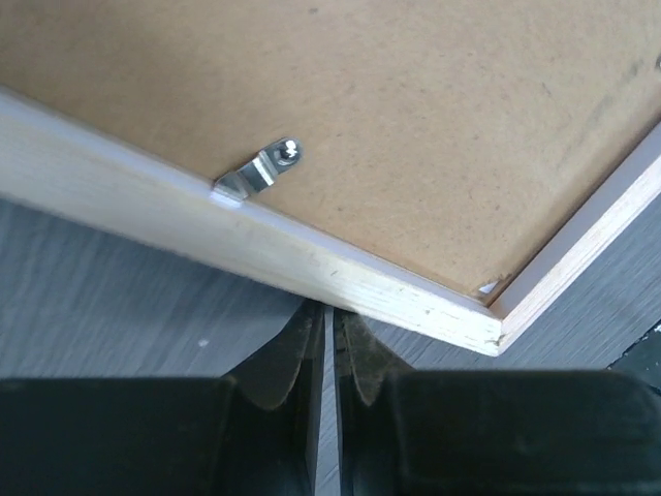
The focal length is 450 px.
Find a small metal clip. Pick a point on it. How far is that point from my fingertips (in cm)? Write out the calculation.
Where the fingertips would meet: at (326, 304), depth ~ 14.9 cm
Small metal clip: at (245, 181), depth ~ 11.6 cm
Forward = object depth - fingertip depth = 11.6 - 14.9 = -3.3 cm
Right of the fingertips ~ -2.1 cm
Down from the fingertips ~ -3.6 cm
Total distance = sqrt(forward**2 + right**2 + down**2) = sqrt((-3.3)**2 + (-2.1)**2 + (-3.6)**2) = 5.3 cm
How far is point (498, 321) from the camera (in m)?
0.175
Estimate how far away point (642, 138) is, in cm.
15.6
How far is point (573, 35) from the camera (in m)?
0.122
